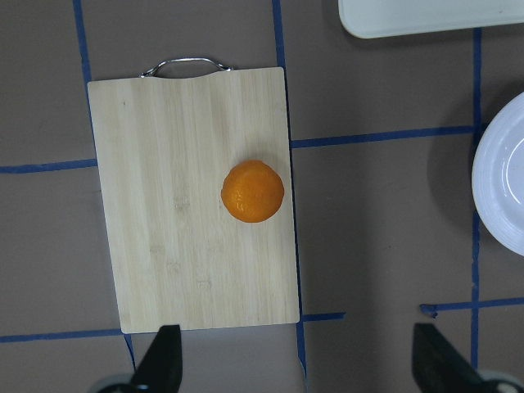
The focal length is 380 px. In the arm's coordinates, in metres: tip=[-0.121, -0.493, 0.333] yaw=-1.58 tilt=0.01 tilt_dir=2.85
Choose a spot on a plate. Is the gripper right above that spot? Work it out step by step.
Plate: pixel (497, 179)
Spot straight below the gripper: (276, 210)
Offset right in the image ≈ 0.276 m
Offset up in the image ≈ 0.037 m
Image right, in the arm's axes = (cos(yaw), sin(yaw)) = (cos(-1.58), sin(-1.58)) = (-0.009, -1.000)
Image up, in the arm's axes = (-sin(yaw), cos(yaw)) = (1.000, -0.009)
Move = offset right × image right + offset up × image up = 0.276 × (-0.009, -1.000) + 0.037 × (1.000, -0.009) = (0.035, -0.276) m
Goal = tip + move = (-0.121, -0.493) + (0.035, -0.276) = (-0.086, -0.769) m
Length of the move = √(0.035² + (-0.276)²) = 0.278 m
Lined up (within 0.02 m)? 0.278 ≥ 0.02, so no
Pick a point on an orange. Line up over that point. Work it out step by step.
Orange: pixel (251, 194)
Spot straight below the gripper: (276, 210)
Offset right in the image ≈ -0.028 m
Offset up in the image ≈ 0.030 m
Image right, in the arm's axes = (cos(yaw), sin(yaw)) = (cos(-1.58), sin(-1.58)) = (-0.009, -1.000)
Image up, in the arm's axes = (-sin(yaw), cos(yaw)) = (1.000, -0.009)
Move = offset right × image right + offset up × image up = -0.028 × (-0.009, -1.000) + 0.030 × (1.000, -0.009) = (0.030, 0.028) m
Goal = tip + move = (-0.121, -0.493) + (0.030, 0.028) = (-0.091, -0.465) m
Length of the move = √(0.030² + 0.028²) = 0.041 m
Already lined up (within 0.02 m)? 0.041 ≥ 0.02, so no
